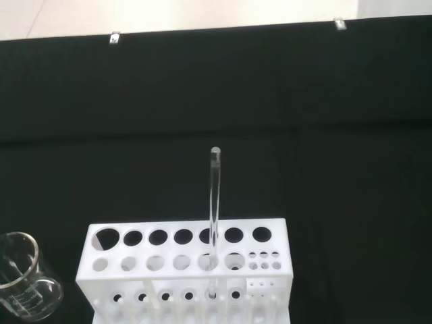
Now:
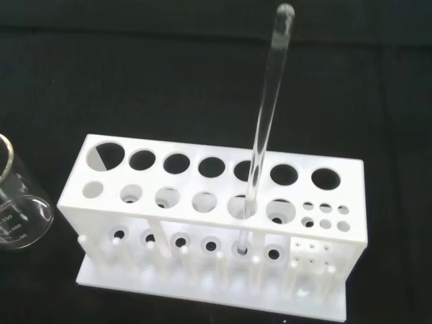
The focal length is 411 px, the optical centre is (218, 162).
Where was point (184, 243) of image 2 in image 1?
[168, 296]
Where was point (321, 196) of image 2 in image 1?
[260, 247]
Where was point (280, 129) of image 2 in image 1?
[230, 199]
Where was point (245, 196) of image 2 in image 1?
[209, 254]
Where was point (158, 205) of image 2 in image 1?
[149, 269]
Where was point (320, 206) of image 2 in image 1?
[260, 253]
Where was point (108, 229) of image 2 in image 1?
[109, 295]
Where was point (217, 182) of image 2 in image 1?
[188, 246]
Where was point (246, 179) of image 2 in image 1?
[208, 242]
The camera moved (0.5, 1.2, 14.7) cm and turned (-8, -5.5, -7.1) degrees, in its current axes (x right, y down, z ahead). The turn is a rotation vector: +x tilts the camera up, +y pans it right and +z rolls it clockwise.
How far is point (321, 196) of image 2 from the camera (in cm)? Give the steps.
Same point in image 1: (260, 247)
Lens distortion: small
Without the rotation = (260, 247) rotated by (8, 5.5, 7.1) degrees = (292, 196)
Shift in x = 292 − 321 = -29 px
Pixels from centre = 292 − 218 = 74 px
Depth = (focal length × move right − pixels from centre × move ahead) / shift = (411 × 0.5 − 74 × 14.7) / (-29) = (205.5 − 1087.8) / (-29) = -882.3 / (-29) = 30.4 cm
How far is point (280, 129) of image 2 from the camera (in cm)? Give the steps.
Same point in image 1: (230, 199)
Lens distortion: small
Without the rotation = (230, 199) rotated by (8, 5.5, 7.1) degrees = (268, 145)
Shift in y = 145 − 129 = 16 px
Pixels from centre = 145 − 162 = -17 px
Depth = (focal length × move down − pixels from centre × move ahead) / shift = (411 × 1.2 − (-17) × 14.7) / 16 = (493.2 − (-249.9)) / 16 = 743.1 / 16 = 46.4 cm
